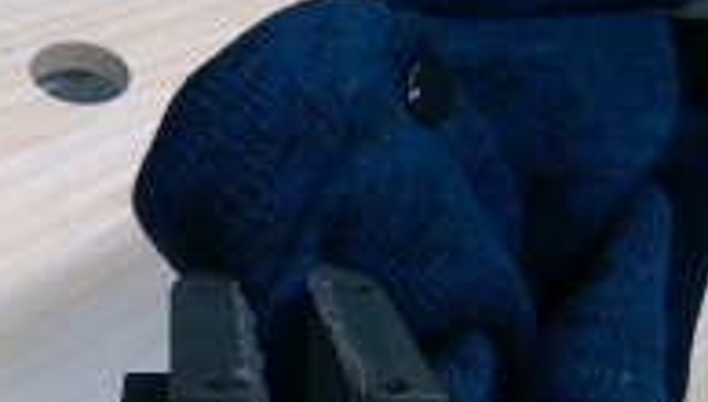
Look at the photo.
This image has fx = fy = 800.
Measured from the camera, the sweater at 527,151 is 0.162 metres away.
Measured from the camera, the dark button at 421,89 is 0.143 metres away.
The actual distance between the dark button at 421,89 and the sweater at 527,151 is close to 0.031 metres.
